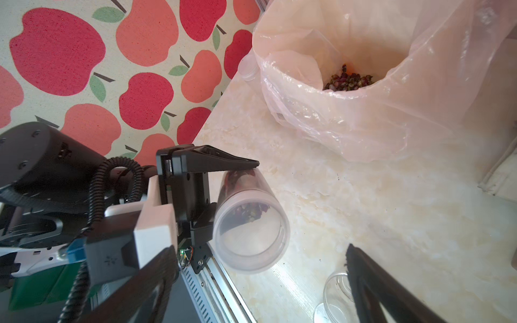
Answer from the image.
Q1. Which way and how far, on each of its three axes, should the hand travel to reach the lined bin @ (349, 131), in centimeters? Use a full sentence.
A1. To land the fingertips on the lined bin @ (349, 131), translate the gripper 9.3 centimetres right, 2.4 centimetres up and 11.9 centimetres forward.

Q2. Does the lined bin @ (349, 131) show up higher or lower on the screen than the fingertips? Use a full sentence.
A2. The lined bin @ (349, 131) is higher in the photo.

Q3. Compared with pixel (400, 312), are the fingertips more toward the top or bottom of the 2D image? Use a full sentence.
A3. The fingertips are nearer the top of the 2D image than pixel (400, 312).

